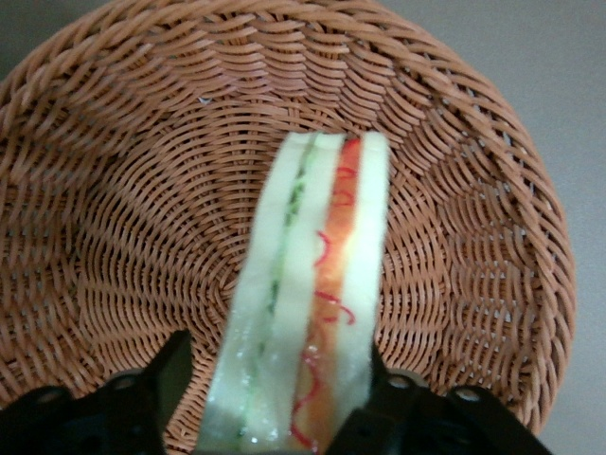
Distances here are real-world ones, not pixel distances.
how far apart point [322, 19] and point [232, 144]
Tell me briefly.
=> The Euclidean distance from point [322, 19] to point [232, 144] measures 7.6 centimeters.
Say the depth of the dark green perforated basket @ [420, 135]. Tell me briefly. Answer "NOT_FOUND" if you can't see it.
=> NOT_FOUND
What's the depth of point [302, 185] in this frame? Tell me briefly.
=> Point [302, 185] is at a depth of 16.0 centimeters.
